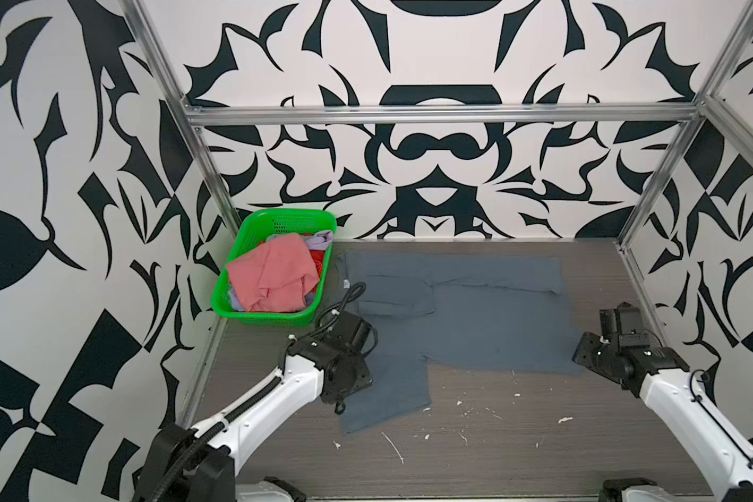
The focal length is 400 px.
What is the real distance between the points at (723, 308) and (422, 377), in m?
0.686
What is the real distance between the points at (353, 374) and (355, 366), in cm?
4.5
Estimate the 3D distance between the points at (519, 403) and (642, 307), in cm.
48.2
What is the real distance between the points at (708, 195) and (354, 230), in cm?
93.3
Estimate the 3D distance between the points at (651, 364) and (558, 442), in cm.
35.9
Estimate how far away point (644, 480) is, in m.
0.685
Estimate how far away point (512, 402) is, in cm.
91.0
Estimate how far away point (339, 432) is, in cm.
86.7
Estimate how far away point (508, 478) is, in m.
0.812
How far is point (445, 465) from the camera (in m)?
0.830
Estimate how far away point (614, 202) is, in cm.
117.6
